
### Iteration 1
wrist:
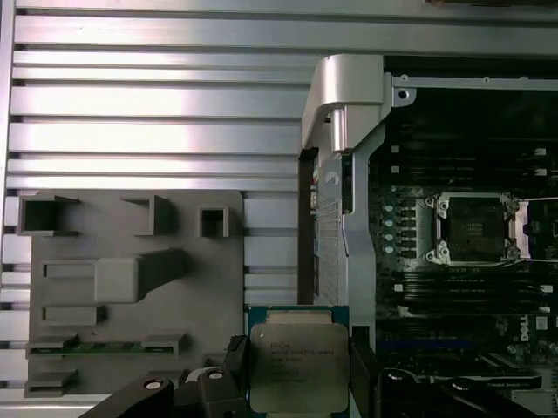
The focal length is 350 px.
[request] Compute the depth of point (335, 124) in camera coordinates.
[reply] 21.0 centimeters.
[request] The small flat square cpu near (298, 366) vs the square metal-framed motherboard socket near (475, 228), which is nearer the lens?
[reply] The small flat square cpu.
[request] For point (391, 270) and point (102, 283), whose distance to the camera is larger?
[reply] Point (391, 270).
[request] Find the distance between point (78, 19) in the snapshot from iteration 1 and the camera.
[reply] 37.3 centimeters.
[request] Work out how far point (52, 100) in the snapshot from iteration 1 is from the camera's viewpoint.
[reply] 36.7 centimeters.

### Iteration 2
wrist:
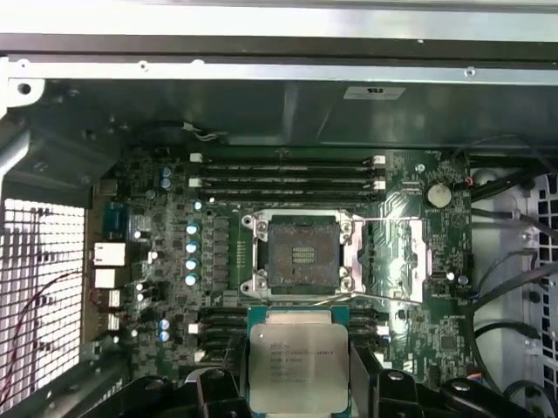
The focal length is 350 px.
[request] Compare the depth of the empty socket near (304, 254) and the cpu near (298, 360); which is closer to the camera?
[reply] The cpu.
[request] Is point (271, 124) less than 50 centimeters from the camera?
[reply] Yep.
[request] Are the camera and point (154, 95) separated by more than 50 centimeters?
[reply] Nope.
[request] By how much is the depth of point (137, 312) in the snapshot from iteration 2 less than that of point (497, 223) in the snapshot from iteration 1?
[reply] 6.8 centimeters.

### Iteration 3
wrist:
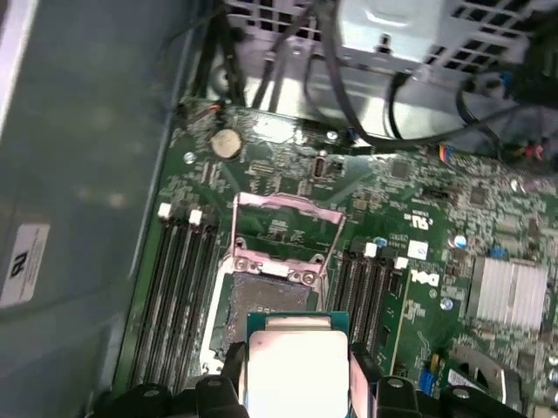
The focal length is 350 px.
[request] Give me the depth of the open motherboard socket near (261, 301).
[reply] 23.4 centimeters.
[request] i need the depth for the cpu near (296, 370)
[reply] 14.7 centimeters.
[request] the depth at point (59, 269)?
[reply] 14.9 centimeters.

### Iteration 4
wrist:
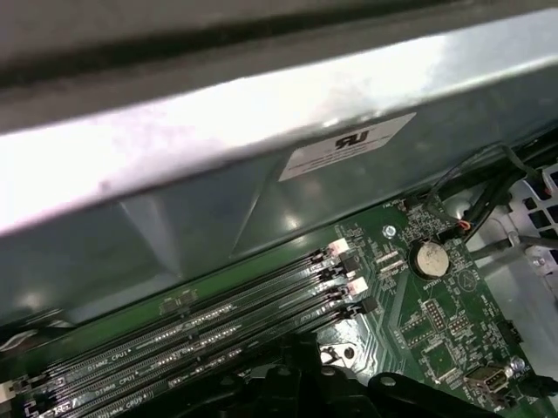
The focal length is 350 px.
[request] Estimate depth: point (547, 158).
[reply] 22.2 centimeters.
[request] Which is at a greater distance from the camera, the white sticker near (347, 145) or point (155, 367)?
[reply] Point (155, 367).

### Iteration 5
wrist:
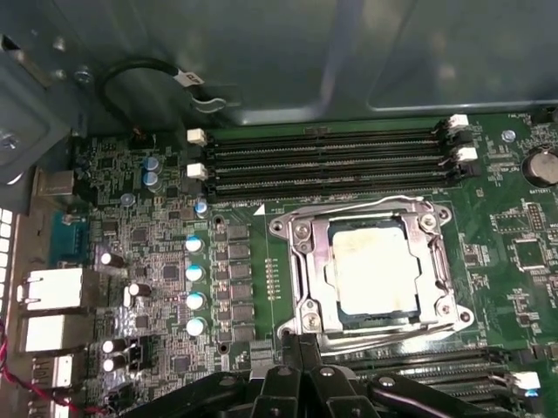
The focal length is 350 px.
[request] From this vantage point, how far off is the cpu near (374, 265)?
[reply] 18.0 centimeters.
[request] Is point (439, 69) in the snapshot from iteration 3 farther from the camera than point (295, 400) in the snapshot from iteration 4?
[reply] Yep.
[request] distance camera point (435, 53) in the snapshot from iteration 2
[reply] 14.4 centimeters.
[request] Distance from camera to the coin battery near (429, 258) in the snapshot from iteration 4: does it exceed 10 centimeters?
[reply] Yep.
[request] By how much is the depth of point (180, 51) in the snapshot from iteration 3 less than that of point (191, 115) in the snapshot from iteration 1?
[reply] 13.7 centimeters.
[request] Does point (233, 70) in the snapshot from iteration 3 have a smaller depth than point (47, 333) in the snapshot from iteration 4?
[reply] Nope.
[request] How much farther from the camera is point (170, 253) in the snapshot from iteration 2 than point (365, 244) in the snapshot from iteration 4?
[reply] 9.6 centimeters.
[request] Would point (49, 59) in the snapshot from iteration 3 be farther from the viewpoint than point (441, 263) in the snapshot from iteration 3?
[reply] Nope.
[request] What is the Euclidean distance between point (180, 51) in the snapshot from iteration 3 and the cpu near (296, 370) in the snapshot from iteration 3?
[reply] 21.0 centimeters.
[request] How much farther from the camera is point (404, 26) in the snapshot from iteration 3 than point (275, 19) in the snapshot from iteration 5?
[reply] 2.8 centimeters.
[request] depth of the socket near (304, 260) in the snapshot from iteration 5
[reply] 18.3 centimeters.
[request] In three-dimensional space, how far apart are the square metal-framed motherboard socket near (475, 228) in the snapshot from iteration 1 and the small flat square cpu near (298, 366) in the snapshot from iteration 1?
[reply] 28.3 centimeters.
